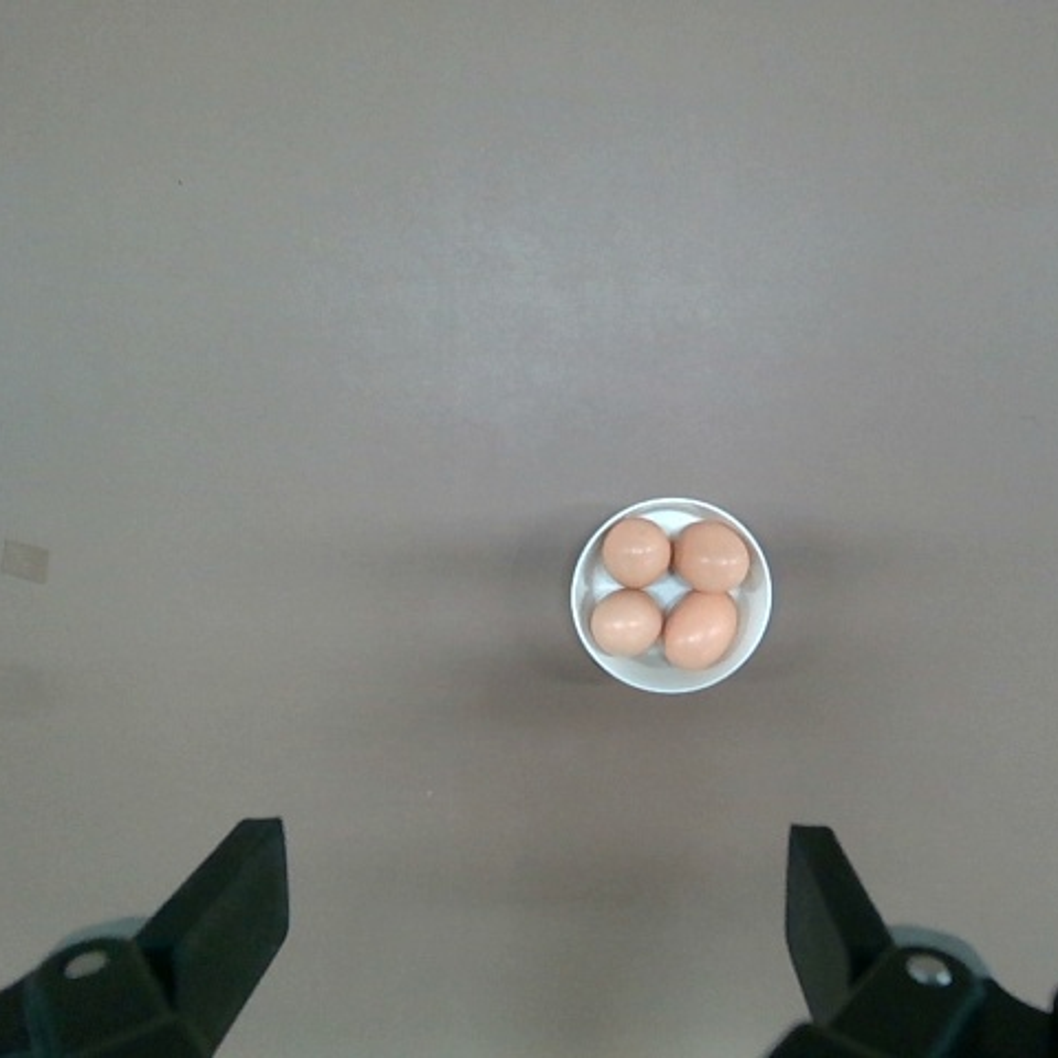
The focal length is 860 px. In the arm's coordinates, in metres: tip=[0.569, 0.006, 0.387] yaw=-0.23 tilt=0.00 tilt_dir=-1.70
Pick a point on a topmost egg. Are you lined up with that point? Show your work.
Topmost egg: pixel (710, 552)
Spot straight below the gripper: (577, 552)
Error right in the picture ~ 0.080 m
Error up in the picture ~ 0.006 m
Picture right, in the arm's axes = (cos(yaw), sin(yaw)) = (cos(-0.23), sin(-0.23)) = (0.974, -0.228)
Picture up, in the arm's axes = (-sin(yaw), cos(yaw)) = (0.228, 0.974)
Move = error right * picture right + error up * picture up = 0.080 * (0.974, -0.228) + 0.006 * (0.228, 0.974) = (0.079, -0.012) m
New position = tip + move = (0.569, 0.006) + (0.079, -0.012) = (0.648, -0.006) m
Distance to move = sqrt(0.079**2 + (-0.012)**2) = 0.080 m
Lined up (within 0.02 m)? 0.080 >= 0.02, so no
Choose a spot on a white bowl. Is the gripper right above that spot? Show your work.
White bowl: pixel (651, 673)
Spot straight below the gripper: (577, 552)
Error right in the picture ~ 0.045 m
Error up in the picture ~ -0.071 m
Picture right, in the arm's axes = (cos(yaw), sin(yaw)) = (cos(-0.23), sin(-0.23)) = (0.974, -0.228)
Picture up, in the arm's axes = (-sin(yaw), cos(yaw)) = (0.228, 0.974)
Move = error right * picture right + error up * picture up = 0.045 * (0.974, -0.228) + (-0.071) * (0.228, 0.974) = (0.028, -0.079) m
New position = tip + move = (0.569, 0.006) + (0.028, -0.079) = (0.597, -0.073) m
Distance to move = sqrt(0.028**2 + (-0.079)**2) = 0.084 m
Lined up (within 0.02 m)? 0.084 >= 0.02, so no
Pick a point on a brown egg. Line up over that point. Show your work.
Brown egg: pixel (699, 629)
Spot straight below the gripper: (577, 552)
Error right in the picture ~ 0.073 m
Error up in the picture ~ -0.040 m
Picture right, in the arm's axes = (cos(yaw), sin(yaw)) = (cos(-0.23), sin(-0.23)) = (0.974, -0.228)
Picture up, in the arm's axes = (-sin(yaw), cos(yaw)) = (0.228, 0.974)
Move = error right * picture right + error up * picture up = 0.073 * (0.974, -0.228) + (-0.040) * (0.228, 0.974) = (0.062, -0.056) m
New position = tip + move = (0.569, 0.006) + (0.062, -0.056) = (0.631, -0.050) m
Distance to move = sqrt(0.062**2 + (-0.056)**2) = 0.084 m
Already lined up (within 0.02 m)? 0.084 >= 0.02, so no
